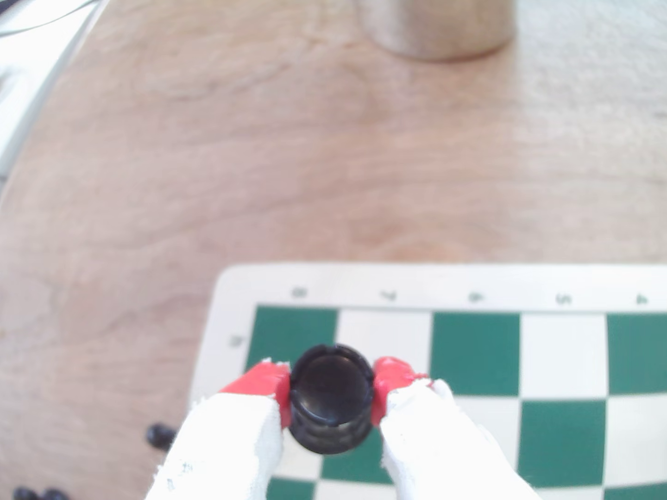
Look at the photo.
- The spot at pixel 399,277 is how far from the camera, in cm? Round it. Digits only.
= 24
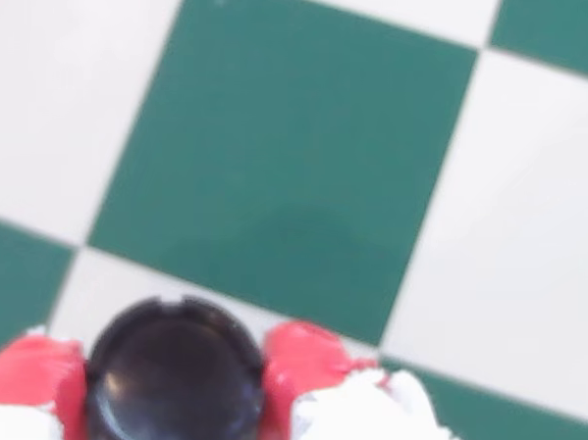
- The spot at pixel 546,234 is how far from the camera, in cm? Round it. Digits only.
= 13
